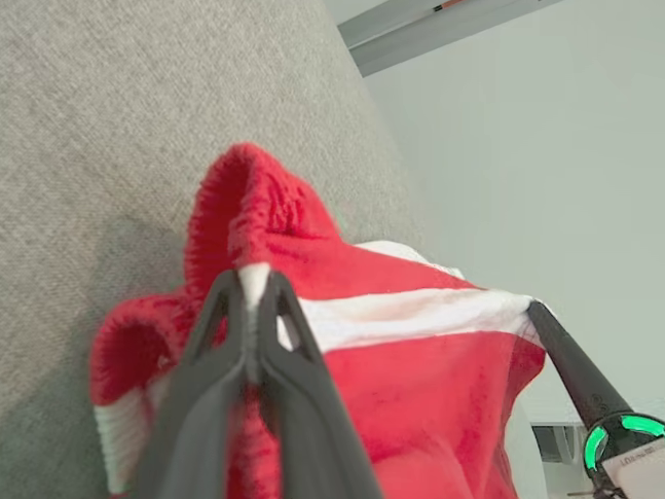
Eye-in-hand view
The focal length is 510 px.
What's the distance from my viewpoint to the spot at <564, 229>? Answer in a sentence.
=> From the lens, the spot at <564, 229> is about 79.3 centimetres away.
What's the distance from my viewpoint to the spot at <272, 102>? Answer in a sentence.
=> From the lens, the spot at <272, 102> is about 20.7 centimetres away.
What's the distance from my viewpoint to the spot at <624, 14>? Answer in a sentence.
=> From the lens, the spot at <624, 14> is about 57.0 centimetres away.
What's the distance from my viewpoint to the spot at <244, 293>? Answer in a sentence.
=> From the lens, the spot at <244, 293> is about 9.3 centimetres away.
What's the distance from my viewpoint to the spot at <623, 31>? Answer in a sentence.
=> From the lens, the spot at <623, 31> is about 58.1 centimetres away.
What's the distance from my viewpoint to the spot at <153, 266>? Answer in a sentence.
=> From the lens, the spot at <153, 266> is about 13.4 centimetres away.
